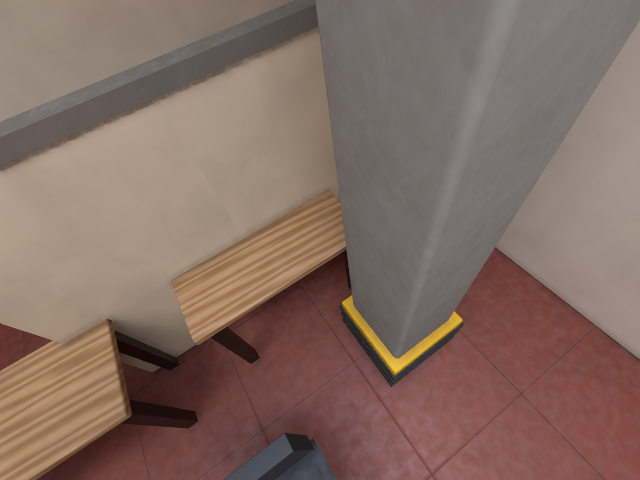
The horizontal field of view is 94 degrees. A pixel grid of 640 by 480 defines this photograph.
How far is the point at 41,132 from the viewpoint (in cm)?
77.8

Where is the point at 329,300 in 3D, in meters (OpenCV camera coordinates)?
(0.062, 0.393, 1.938)

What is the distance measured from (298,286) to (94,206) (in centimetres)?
127.3

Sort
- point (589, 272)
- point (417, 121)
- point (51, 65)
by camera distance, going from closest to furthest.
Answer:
point (417, 121), point (589, 272), point (51, 65)

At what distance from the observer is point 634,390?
1457 mm

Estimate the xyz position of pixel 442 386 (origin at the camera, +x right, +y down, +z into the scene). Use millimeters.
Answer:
(648, 775, 1580)

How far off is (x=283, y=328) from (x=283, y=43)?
1503 millimetres

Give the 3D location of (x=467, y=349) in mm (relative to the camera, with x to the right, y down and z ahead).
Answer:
(821, 610, 1663)

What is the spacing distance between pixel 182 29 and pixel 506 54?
8.011ft

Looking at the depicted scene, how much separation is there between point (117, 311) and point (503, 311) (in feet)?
6.658

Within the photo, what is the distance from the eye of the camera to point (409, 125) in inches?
17.35

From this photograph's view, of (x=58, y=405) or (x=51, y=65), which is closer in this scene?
(x=58, y=405)

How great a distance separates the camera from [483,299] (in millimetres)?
1804

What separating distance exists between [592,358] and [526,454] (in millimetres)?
622

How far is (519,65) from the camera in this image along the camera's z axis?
323 mm

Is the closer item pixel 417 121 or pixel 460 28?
pixel 460 28

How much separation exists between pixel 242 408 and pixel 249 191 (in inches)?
47.41

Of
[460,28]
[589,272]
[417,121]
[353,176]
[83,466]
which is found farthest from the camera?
[83,466]

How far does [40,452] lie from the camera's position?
41.93 inches

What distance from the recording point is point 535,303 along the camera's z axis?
5.738ft

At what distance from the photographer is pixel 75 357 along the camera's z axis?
4.100 ft

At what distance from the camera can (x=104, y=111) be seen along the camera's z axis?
82.2 centimetres

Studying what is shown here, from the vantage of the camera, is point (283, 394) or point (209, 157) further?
point (283, 394)
